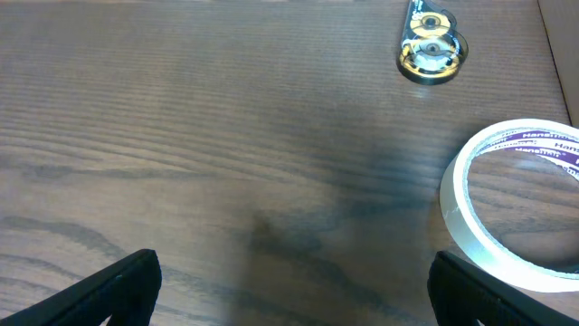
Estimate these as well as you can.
<question>Move the jaws to point at the dispenser at <431, 47>: how far each way? No need to be exact. Say it as you would aloud.</question>
<answer>four inches right, two inches up</answer>
<question>Depth to the white tape roll at <507, 236>, please. No need to be exact. Say it as you would aloud.</question>
<answer>six inches</answer>
<question>For the next grasp on the white tape roll at <507, 236>, shift left or shift right?</question>
<answer>right</answer>
<question>Forward distance along the gripper's axis, fingertips to the dispenser at <431, 47>? No need to be exact. Say it as you would aloud.</question>
<answer>six inches</answer>
